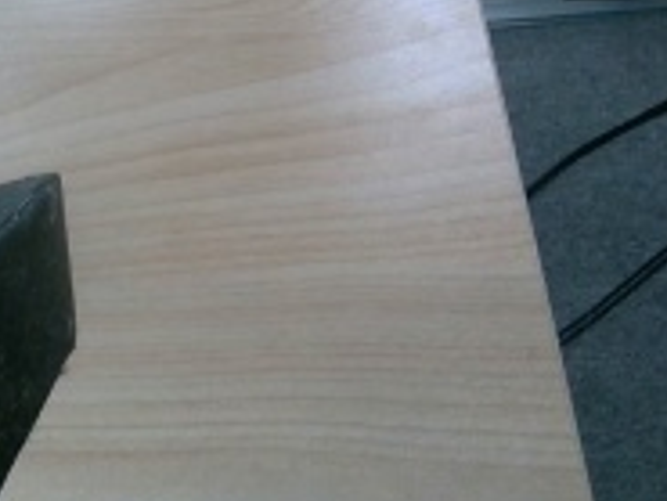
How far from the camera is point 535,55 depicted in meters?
1.282

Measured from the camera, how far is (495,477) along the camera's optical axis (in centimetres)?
13.1

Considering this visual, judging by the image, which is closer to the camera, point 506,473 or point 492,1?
point 506,473

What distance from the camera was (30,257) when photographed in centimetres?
8.7

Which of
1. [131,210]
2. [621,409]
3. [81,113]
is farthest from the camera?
[621,409]

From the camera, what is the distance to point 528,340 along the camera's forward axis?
5.78 inches

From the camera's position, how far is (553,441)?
5.27 inches

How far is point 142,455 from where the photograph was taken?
0.141 m

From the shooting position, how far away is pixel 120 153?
0.196 meters

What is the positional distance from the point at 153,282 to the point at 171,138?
0.047 meters

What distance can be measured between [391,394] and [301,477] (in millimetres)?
22

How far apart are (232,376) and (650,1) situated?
54.66 inches

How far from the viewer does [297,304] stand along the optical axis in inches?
6.26

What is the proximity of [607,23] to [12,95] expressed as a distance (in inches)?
50.18

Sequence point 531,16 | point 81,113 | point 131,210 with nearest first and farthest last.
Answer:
point 131,210 → point 81,113 → point 531,16

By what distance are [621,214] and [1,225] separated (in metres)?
1.048

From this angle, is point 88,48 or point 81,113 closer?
point 81,113

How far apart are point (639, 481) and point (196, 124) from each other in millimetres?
746

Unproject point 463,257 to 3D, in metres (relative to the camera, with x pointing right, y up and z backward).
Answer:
(0.026, -0.001, -0.161)

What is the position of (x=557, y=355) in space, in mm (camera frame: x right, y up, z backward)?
(40, -19, -144)

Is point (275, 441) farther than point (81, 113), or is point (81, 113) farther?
point (81, 113)

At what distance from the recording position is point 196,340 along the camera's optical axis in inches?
6.13

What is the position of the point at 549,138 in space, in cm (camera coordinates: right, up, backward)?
(31.9, 16.6, -115.5)
